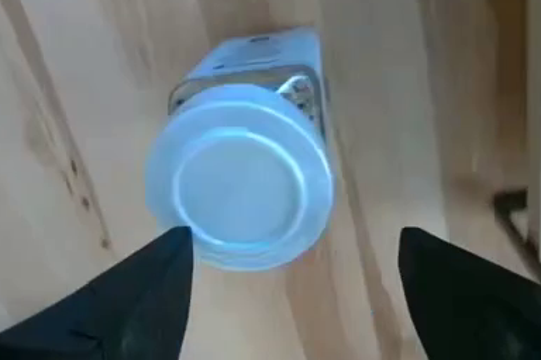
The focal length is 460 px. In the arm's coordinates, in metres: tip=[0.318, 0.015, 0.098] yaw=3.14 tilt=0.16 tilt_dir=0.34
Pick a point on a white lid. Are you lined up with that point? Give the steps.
White lid: at (240, 187)
Going straight down, the gripper lands at: (299, 245)
Offset right in the picture ≈ -0.014 m
Offset up in the picture ≈ 0.015 m
Picture right, in the arm's axes = (cos(yaw), sin(yaw)) = (cos(3.14), sin(3.14)) = (-1.000, 0.002)
Picture up, in the arm's axes = (-sin(yaw), cos(yaw)) = (-0.002, -1.000)
Move = offset right × picture right + offset up × picture up = -0.014 × (-1.000, 0.002) + 0.015 × (-0.002, -1.000) = (0.014, -0.015) m
Goal = tip + move = (0.318, 0.015) + (0.014, -0.015) = (0.332, 0.000) m
Distance to move = √(0.014² + (-0.015)²) = 0.021 m
Lined up (within 0.02 m)? 0.021 ≥ 0.02, so no
